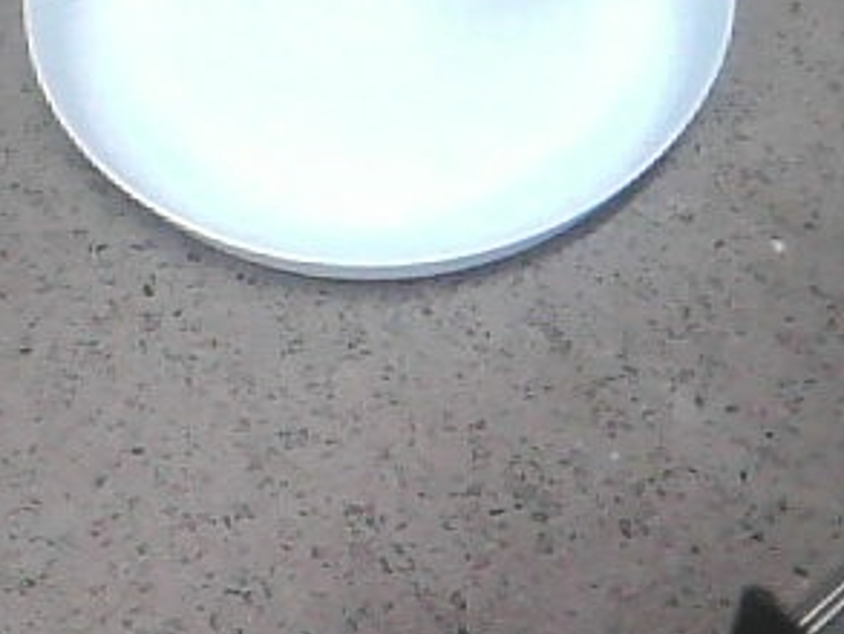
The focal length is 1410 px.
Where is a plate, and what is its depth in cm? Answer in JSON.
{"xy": [373, 24], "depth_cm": 38.0}
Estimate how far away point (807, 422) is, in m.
0.326
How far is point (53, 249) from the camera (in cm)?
35.5
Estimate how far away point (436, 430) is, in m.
0.329
